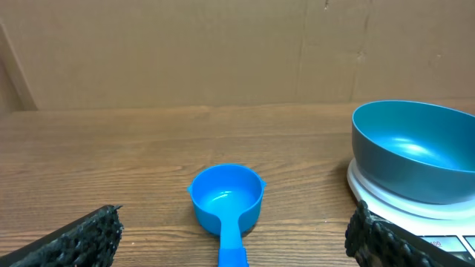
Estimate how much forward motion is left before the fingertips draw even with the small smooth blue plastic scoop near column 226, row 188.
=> ~193 mm
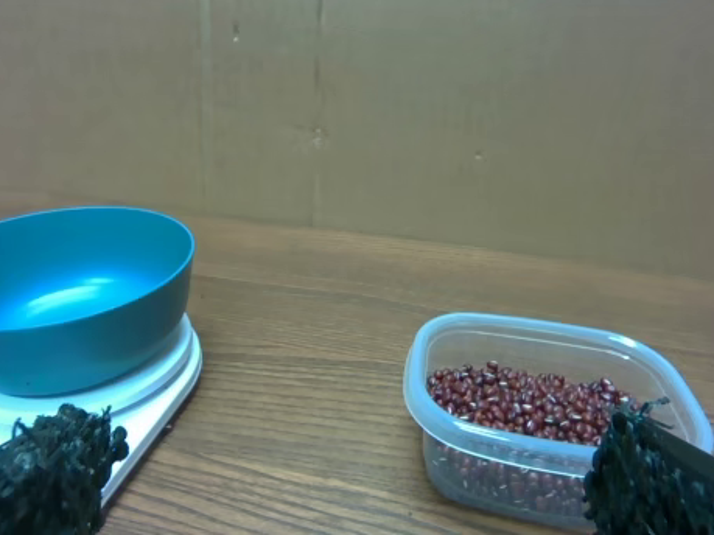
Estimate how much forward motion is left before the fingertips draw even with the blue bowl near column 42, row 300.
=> ~253 mm
